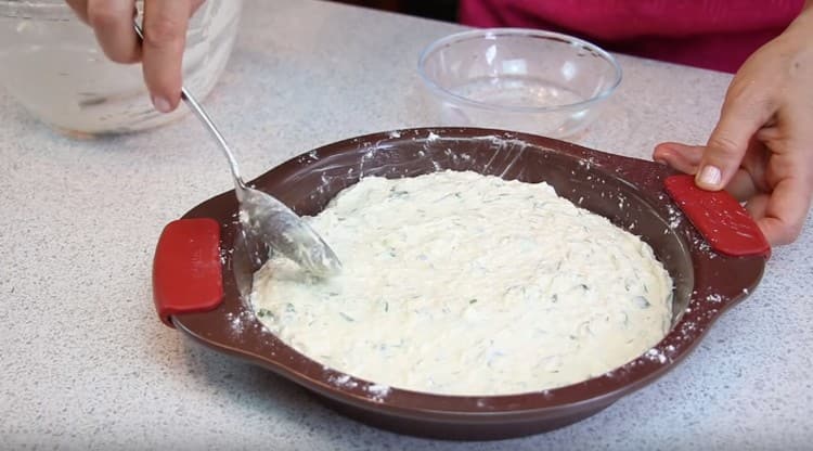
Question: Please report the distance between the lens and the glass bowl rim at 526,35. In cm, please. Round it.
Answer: The distance from the camera to the glass bowl rim at 526,35 is 88 centimeters.

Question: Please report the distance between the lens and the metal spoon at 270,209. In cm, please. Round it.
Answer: The distance from the camera to the metal spoon at 270,209 is 65 centimeters.

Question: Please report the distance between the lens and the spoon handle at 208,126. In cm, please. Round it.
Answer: The distance from the camera to the spoon handle at 208,126 is 66 centimeters.

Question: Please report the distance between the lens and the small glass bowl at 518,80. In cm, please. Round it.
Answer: The distance from the camera to the small glass bowl at 518,80 is 88 centimeters.

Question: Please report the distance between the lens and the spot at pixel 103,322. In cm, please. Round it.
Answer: The distance from the camera to the spot at pixel 103,322 is 66 centimeters.

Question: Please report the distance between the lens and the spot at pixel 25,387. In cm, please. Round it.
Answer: The distance from the camera to the spot at pixel 25,387 is 62 centimeters.

